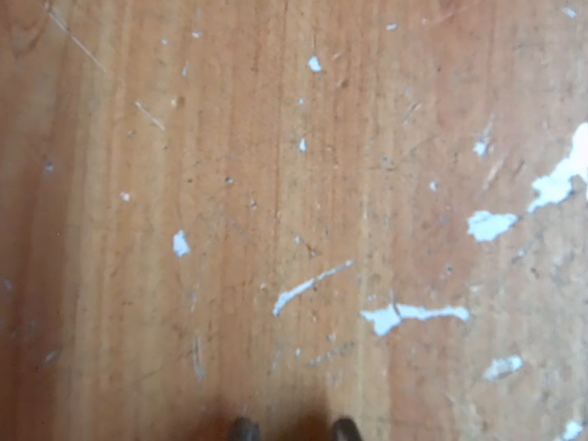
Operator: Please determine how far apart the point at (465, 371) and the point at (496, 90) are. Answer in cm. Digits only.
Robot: 5.5
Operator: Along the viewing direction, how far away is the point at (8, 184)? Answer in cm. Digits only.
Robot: 10.9
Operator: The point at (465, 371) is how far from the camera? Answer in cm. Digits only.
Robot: 10.2
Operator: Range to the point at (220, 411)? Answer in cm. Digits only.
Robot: 10.6
